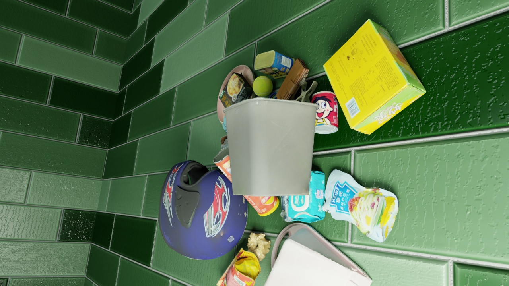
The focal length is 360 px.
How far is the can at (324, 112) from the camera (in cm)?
91.9
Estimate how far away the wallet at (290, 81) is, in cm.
105.7
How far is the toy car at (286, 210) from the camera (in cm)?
97.6
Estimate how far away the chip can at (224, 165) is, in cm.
100.5
